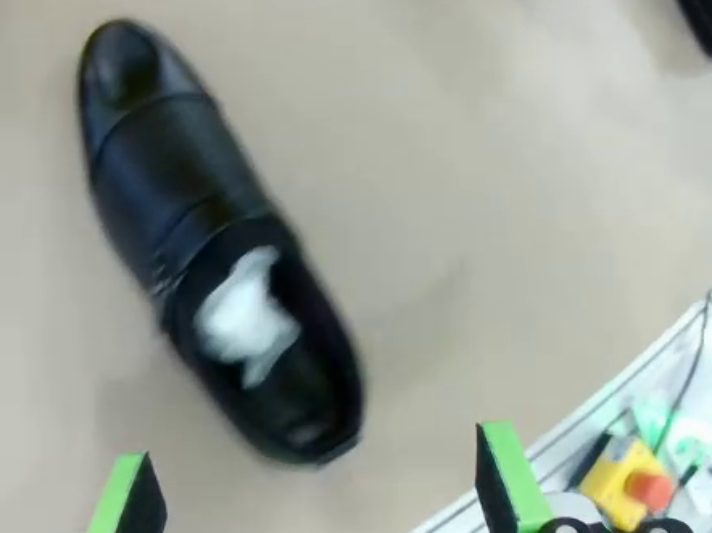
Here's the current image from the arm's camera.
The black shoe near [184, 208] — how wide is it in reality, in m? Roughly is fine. 0.08 m.
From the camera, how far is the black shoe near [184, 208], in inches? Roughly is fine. 11 in.
